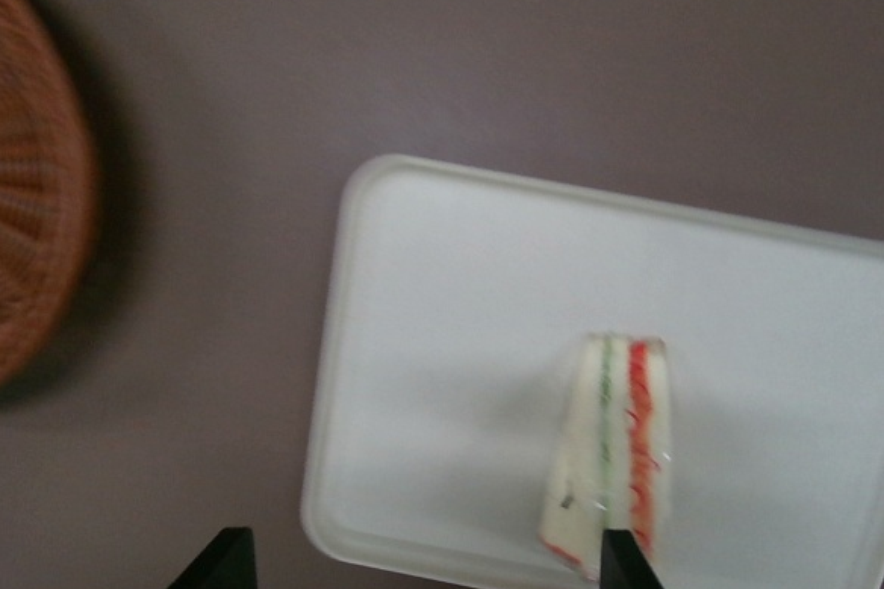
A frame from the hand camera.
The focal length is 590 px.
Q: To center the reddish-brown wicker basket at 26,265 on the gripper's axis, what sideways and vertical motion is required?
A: Left by 267 millimetres and up by 70 millimetres
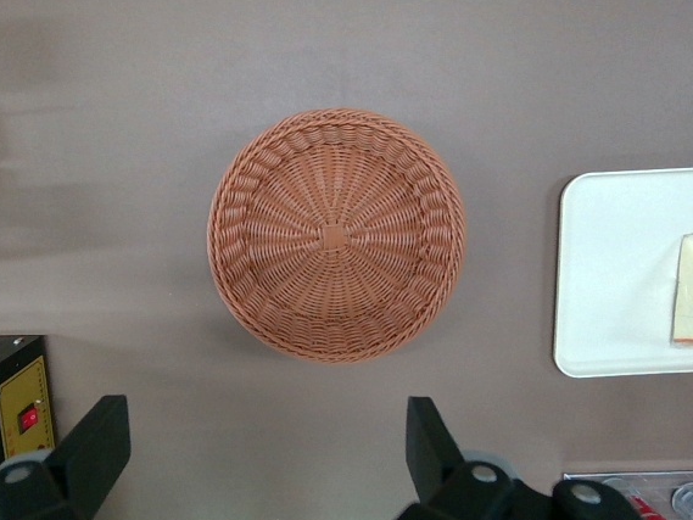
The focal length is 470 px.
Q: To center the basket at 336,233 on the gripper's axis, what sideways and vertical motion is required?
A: Right by 51 millimetres and up by 6 millimetres
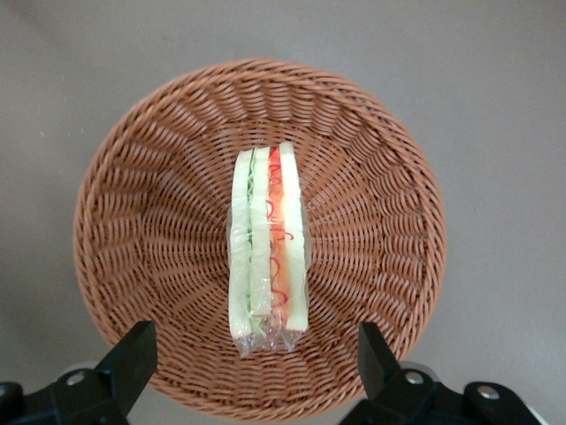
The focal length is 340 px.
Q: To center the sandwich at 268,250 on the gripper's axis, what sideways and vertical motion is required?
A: Right by 2 millimetres and up by 24 millimetres
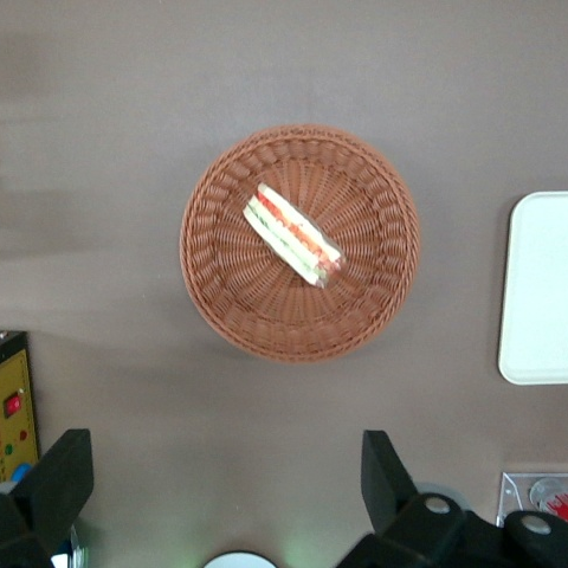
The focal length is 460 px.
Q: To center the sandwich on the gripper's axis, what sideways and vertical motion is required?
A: Right by 45 millimetres and up by 57 millimetres
